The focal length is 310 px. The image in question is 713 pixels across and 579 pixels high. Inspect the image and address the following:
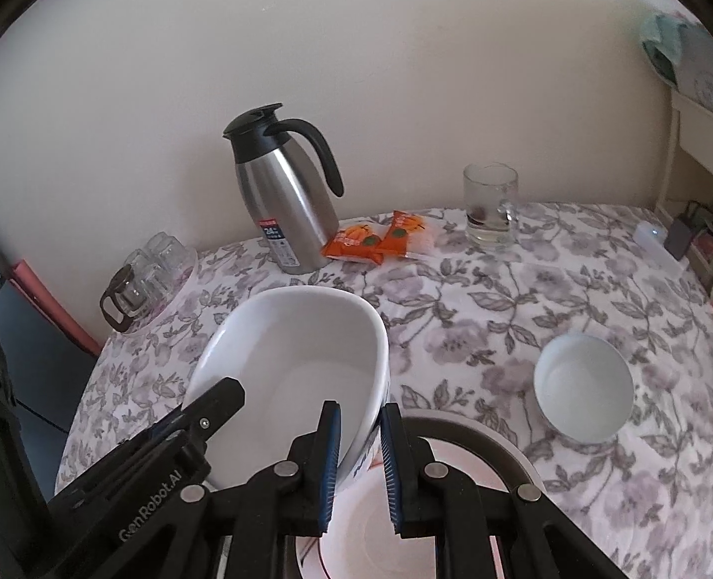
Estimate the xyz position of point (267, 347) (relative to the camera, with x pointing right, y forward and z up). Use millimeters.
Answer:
(-54, 180, -35)

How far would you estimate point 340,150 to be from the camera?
1.701 feet

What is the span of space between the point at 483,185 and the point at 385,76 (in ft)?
0.804

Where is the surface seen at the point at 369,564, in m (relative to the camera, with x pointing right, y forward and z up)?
(0.011, 0.183, -0.231)

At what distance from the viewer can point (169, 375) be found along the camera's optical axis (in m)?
0.446

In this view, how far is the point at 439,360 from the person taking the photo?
13.37 inches

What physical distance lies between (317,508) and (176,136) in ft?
2.262

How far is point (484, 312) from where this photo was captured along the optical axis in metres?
0.366

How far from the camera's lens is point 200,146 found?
52.4 centimetres

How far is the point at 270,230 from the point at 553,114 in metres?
0.527

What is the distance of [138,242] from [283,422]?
2.716 ft

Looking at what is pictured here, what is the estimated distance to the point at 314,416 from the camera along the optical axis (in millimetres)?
164

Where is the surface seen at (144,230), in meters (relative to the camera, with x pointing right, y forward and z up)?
(-0.572, 0.686, 0.180)

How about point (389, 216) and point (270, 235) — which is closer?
point (270, 235)

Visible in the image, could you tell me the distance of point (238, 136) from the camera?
37.1 centimetres

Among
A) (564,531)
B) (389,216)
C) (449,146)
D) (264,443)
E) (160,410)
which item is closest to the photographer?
(564,531)

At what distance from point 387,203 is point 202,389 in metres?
0.509

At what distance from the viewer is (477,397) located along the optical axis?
0.296 m

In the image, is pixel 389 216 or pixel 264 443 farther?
pixel 389 216

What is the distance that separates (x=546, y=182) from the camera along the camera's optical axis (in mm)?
481

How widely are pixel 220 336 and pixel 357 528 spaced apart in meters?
0.202

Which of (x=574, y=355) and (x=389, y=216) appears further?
(x=389, y=216)

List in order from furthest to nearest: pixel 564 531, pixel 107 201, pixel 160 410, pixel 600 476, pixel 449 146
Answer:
pixel 107 201 > pixel 449 146 > pixel 160 410 > pixel 600 476 > pixel 564 531
